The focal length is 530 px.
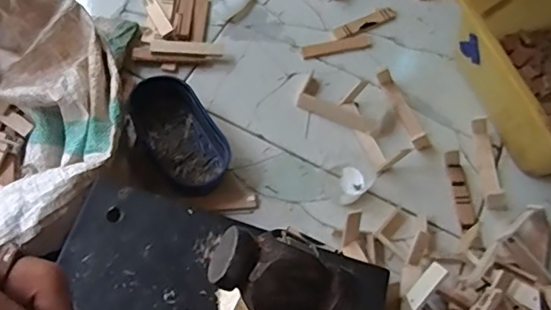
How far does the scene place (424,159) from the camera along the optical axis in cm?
67.7

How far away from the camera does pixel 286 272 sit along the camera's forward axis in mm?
168

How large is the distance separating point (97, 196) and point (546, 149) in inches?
18.45

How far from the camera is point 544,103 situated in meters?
0.720

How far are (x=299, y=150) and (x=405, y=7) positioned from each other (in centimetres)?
28.4

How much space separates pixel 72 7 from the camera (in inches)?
22.17

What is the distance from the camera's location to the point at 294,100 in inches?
27.48

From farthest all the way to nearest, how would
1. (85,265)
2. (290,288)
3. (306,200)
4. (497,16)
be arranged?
(497,16) → (306,200) → (85,265) → (290,288)

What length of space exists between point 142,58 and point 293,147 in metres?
0.232

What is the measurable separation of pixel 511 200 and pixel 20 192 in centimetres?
55.2

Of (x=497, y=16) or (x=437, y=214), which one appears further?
(x=497, y=16)

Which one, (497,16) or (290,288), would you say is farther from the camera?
(497,16)

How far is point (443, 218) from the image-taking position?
2.129 feet

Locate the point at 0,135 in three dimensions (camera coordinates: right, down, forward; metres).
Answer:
(-0.324, -0.022, 0.600)

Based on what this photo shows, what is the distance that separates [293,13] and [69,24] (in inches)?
12.99

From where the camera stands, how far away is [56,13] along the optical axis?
55.8 cm

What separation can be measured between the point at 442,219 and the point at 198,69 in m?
0.355

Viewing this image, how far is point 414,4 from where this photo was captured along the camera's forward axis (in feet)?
2.569

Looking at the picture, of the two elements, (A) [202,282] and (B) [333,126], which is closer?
(A) [202,282]

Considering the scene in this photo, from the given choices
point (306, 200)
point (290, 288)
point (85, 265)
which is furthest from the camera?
point (306, 200)

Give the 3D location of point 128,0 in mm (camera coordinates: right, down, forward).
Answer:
(-213, -223, 742)

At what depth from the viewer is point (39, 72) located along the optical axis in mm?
568

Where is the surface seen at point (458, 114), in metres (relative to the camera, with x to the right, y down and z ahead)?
(0.232, -0.054, 0.708)
